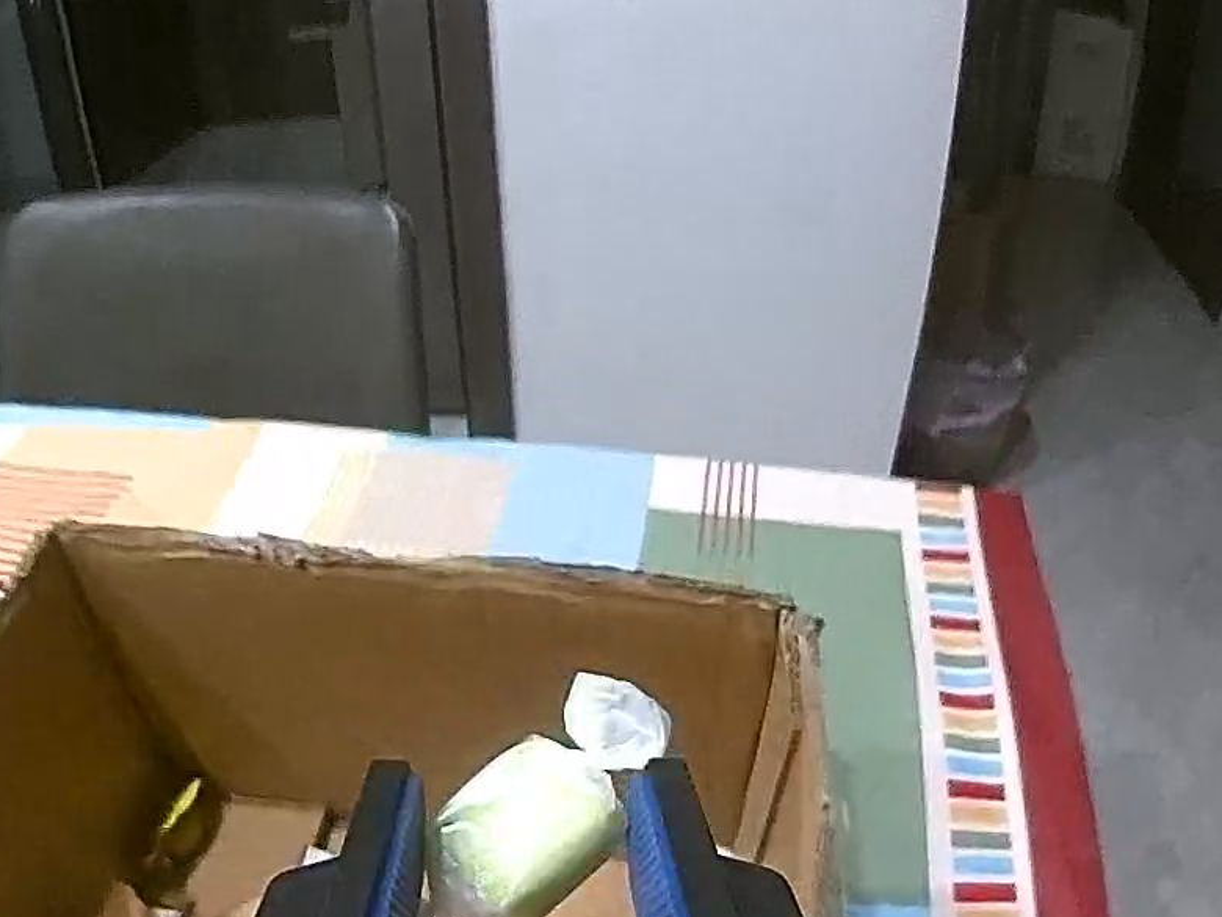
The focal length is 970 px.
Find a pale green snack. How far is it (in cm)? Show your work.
Pixel: (531, 822)
Endpoints: (466, 784), (568, 894)
Size in pixels = sqrt((568 - 466)**2 + (894 - 784)**2) = 150 px
True size ~ 1.9 cm
Distance = focal length * true size / size in pixels = 970 * 1.9 / 150 = 12.3 cm
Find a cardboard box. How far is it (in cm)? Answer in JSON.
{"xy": [140, 660], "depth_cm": 31.8}
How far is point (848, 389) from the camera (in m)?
1.361
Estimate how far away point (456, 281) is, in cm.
138.2
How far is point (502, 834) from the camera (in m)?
0.117
